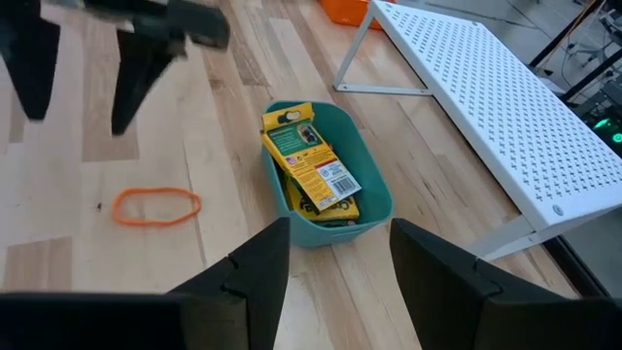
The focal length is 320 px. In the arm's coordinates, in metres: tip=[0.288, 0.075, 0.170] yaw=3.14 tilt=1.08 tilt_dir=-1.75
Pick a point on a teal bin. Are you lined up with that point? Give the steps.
Teal bin: at (333, 122)
Going straight down, the gripper lands at: (249, 345)
Gap right in the picture: about 0.061 m
Gap up in the picture: about 0.230 m
Picture right, in the arm's axes = (cos(yaw), sin(yaw)) = (cos(3.14), sin(3.14)) = (-1.000, 0.002)
Picture up, in the arm's axes = (-sin(yaw), cos(yaw)) = (-0.002, -1.000)
Move = gap right * picture right + gap up * picture up = 0.061 * (-1.000, 0.002) + 0.230 * (-0.002, -1.000) = (-0.061, -0.230) m
Target = tip + move = (0.288, 0.075) + (-0.061, -0.230) = (0.227, -0.155) m
Distance to move = sqrt((-0.061)^2 + (-0.230)^2) = 0.238 m
Lined up (within 0.02 m)? 0.238 >= 0.02, so no
